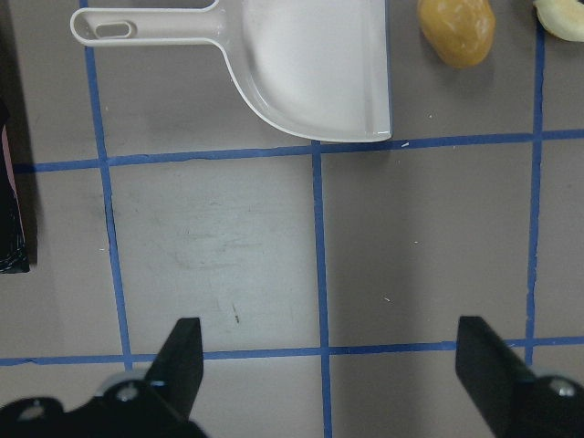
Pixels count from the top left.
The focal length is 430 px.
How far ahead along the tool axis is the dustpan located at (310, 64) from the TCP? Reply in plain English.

Ignoring sideways offset, the dustpan located at (310, 64) is ahead of the fingertips along the gripper's pointing direction by 0.330 m.

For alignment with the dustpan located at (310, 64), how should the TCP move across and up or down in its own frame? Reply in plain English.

The alignment correction needed for the dustpan located at (310, 64) in the gripper's frame is 0.007 m left and 0.138 m up.

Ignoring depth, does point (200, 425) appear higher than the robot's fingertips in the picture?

No.

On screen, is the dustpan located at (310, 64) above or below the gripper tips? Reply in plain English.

In the photo, the dustpan located at (310, 64) is above the gripper tips.

